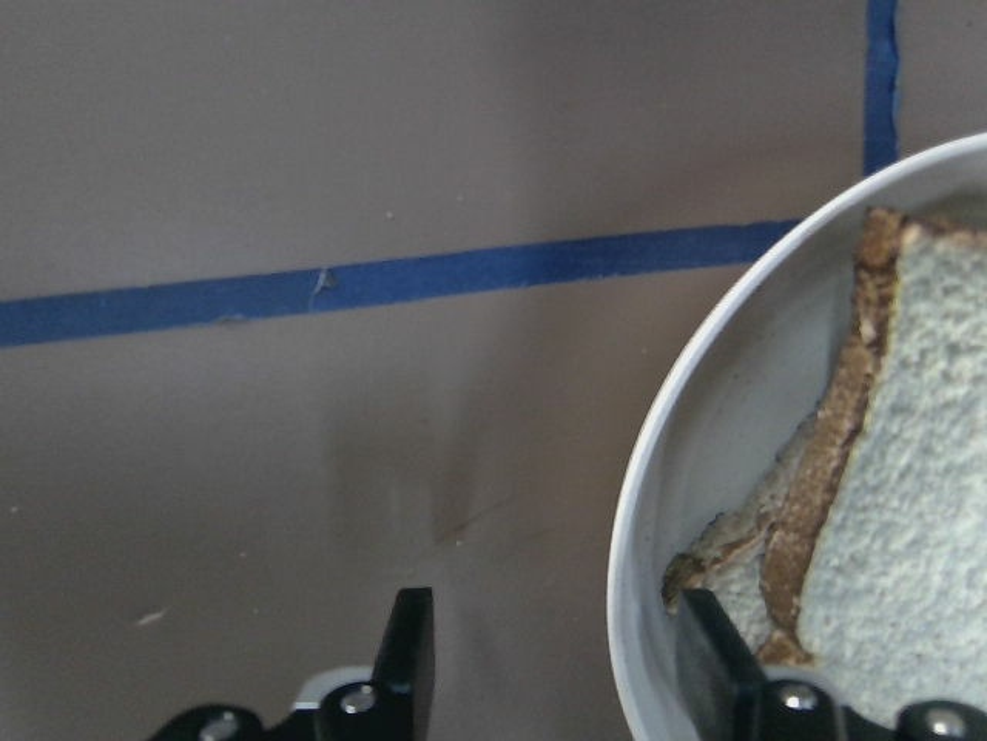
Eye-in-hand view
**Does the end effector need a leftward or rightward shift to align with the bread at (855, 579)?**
right

